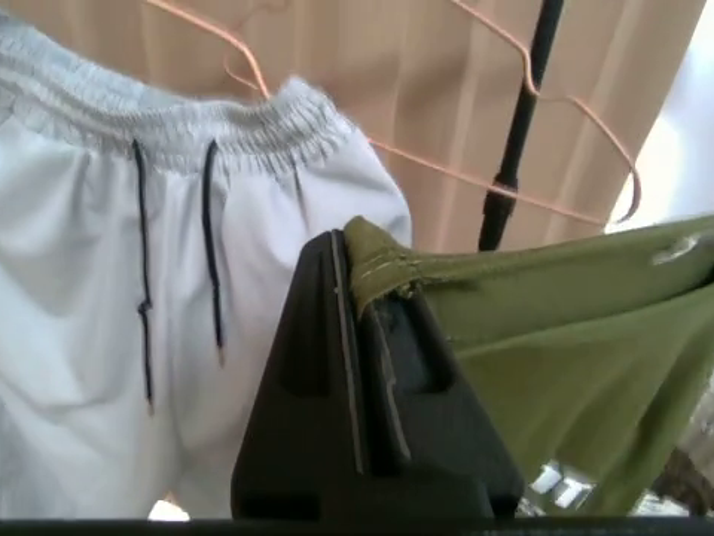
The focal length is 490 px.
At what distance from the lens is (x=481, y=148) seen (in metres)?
0.864

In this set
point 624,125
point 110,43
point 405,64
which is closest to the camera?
point 110,43

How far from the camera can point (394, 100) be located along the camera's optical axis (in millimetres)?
721

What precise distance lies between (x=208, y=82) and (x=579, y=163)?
0.781 metres

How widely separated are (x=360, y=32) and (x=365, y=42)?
0.016 metres

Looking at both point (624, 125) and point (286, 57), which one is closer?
point (286, 57)

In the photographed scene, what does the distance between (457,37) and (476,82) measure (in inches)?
3.50

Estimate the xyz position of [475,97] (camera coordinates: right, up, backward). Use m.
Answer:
(0.188, 0.277, -0.805)

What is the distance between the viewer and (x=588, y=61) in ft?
2.924

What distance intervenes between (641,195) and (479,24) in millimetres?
613

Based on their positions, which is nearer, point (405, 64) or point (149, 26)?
point (149, 26)

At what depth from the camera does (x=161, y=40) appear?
1.635ft

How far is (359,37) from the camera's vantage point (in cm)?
64.3

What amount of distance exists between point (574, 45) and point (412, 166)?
14.12 inches

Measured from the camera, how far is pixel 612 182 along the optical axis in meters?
1.103

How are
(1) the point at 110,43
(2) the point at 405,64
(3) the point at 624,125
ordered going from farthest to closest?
(3) the point at 624,125 → (2) the point at 405,64 → (1) the point at 110,43

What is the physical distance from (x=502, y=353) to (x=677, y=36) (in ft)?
3.183

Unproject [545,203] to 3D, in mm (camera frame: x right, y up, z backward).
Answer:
(388, 135, -1049)

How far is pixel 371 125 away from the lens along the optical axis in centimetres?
72.1

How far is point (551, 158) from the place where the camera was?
97.4 cm

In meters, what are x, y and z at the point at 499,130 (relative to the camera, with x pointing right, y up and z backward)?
(0.243, 0.240, -0.867)

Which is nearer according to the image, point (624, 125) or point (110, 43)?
point (110, 43)

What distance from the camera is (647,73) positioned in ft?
2.993
